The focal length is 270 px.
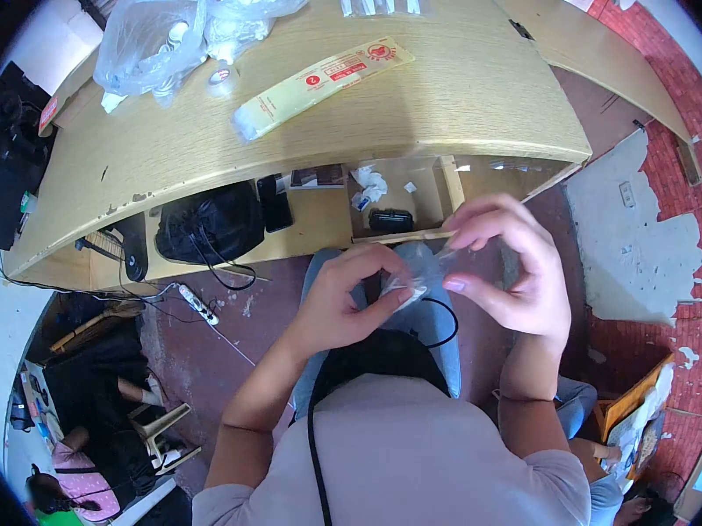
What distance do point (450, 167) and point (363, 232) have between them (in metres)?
0.336

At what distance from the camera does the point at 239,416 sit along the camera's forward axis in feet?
0.944

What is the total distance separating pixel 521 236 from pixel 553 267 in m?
0.040

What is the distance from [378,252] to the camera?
243mm

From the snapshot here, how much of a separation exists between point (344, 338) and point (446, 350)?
366 mm

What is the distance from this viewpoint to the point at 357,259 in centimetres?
24.3

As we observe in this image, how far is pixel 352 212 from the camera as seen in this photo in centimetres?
71.6

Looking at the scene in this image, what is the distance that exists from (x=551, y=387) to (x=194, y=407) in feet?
5.168

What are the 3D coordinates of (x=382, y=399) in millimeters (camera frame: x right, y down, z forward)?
(39, 178, 317)

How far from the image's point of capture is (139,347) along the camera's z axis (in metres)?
1.216

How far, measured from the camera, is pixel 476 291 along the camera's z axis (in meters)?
0.178

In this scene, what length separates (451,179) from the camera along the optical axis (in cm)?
72.2

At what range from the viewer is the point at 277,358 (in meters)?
0.269

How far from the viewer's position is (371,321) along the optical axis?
241mm

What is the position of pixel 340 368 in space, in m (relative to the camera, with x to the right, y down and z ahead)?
(-0.017, 0.165, 0.398)

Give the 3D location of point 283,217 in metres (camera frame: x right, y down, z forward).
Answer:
(-0.188, -0.126, 0.722)
